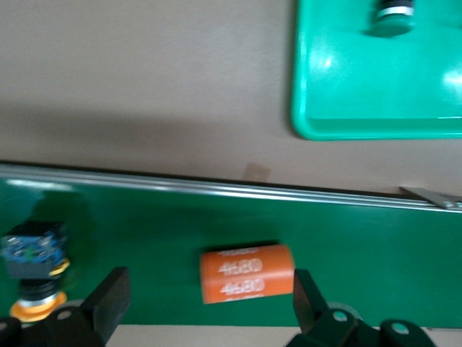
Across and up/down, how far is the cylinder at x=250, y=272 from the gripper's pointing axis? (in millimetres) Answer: Right 28 millimetres, then down 38 millimetres.
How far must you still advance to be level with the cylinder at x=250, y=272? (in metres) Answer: 0.082 metres.
